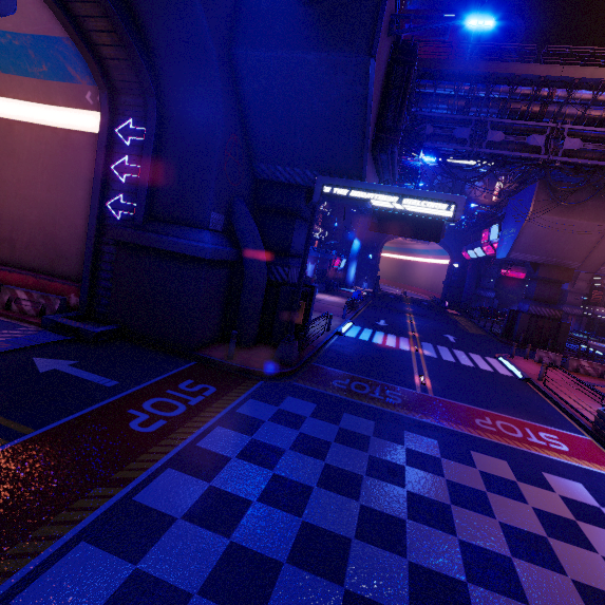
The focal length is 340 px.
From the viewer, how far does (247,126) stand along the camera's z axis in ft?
43.9

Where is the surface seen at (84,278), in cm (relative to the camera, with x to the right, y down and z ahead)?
(-875, -100, 1404)

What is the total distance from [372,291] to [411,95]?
4212cm

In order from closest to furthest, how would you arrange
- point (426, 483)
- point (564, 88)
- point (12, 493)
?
point (12, 493), point (426, 483), point (564, 88)

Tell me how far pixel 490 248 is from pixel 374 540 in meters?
41.1

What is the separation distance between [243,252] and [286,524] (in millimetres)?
10076

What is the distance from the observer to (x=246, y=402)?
9931 mm

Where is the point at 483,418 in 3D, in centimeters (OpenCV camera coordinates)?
(643, 411, 1184)

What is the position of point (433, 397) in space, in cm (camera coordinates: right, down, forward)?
(512, 368, 1303)

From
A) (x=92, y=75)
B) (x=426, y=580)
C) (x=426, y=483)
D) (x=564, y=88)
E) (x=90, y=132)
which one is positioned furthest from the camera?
(x=564, y=88)

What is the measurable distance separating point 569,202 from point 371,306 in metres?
19.8

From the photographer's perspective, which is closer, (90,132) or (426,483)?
(426,483)

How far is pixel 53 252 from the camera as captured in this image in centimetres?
1526

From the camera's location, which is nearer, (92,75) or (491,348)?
(92,75)

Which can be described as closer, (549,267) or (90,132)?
(90,132)

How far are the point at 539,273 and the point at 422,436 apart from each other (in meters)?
27.3

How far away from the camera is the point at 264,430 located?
28.4 ft

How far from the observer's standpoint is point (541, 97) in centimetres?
2191

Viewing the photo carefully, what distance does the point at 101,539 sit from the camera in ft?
16.7

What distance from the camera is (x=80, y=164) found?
47.5ft

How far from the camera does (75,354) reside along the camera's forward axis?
11.2 metres

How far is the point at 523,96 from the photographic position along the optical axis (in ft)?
72.9

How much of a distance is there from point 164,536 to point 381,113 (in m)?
14.1
